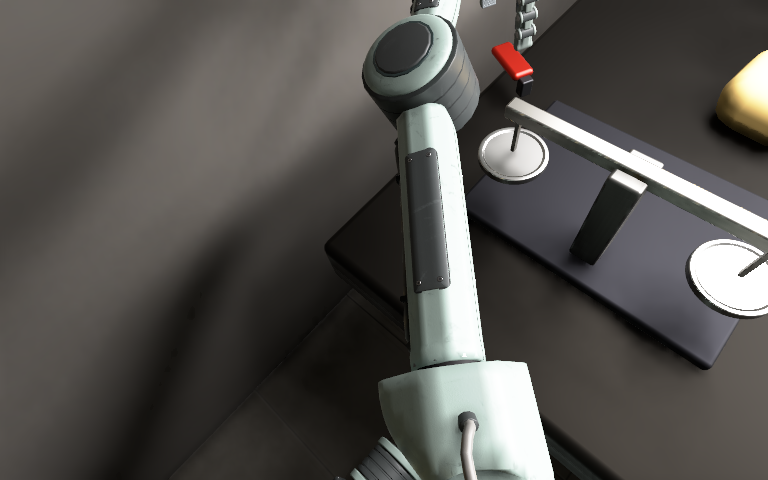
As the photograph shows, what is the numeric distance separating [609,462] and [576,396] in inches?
2.81

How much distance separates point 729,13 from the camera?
2.581ft

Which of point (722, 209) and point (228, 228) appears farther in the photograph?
point (228, 228)

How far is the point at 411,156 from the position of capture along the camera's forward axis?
0.336 meters

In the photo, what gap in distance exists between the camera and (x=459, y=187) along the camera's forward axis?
330 mm

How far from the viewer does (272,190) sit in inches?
35.33

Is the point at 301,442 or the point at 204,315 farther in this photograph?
the point at 301,442

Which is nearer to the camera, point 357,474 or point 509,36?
point 357,474

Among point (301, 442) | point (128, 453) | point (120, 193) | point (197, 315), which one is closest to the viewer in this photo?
point (120, 193)

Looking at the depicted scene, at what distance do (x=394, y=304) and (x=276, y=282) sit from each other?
0.575m

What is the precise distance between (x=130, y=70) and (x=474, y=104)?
45.0cm

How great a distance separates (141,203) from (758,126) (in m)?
0.899

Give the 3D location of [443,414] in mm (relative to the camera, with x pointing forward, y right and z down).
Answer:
(237, 32, 93)

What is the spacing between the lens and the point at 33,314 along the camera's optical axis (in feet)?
2.147

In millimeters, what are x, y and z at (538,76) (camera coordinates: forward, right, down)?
(767, 267, -282)

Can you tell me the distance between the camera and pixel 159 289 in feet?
2.679

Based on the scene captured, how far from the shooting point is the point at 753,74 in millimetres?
607

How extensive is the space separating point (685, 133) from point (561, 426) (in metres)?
0.484

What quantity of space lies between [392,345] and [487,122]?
828mm

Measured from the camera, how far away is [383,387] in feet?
0.877

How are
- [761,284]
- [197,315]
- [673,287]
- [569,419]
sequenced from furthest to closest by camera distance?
[197,315], [673,287], [569,419], [761,284]

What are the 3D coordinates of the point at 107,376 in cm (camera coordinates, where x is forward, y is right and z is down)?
(84.2, -52.5, 25.9)

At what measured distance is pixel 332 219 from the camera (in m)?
1.132
